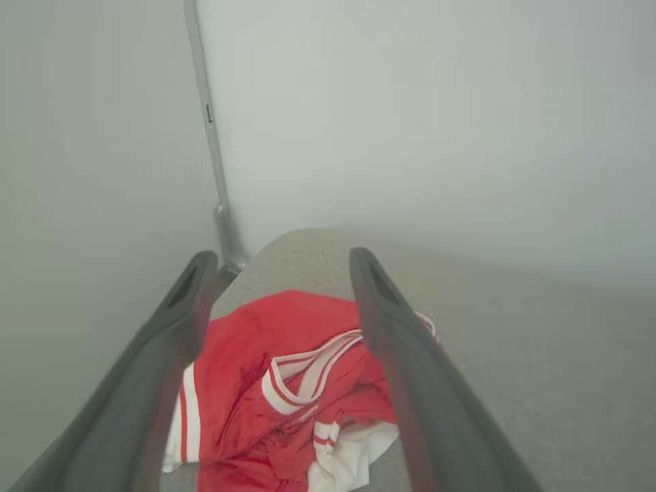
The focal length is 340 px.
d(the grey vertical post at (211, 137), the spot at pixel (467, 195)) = 51.8 centimeters.
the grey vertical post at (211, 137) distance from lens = 68.6 centimeters.
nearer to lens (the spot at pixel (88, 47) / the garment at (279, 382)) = The garment at (279, 382).
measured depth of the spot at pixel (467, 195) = 58.8 centimeters.
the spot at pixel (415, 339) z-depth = 7.3 centimeters.
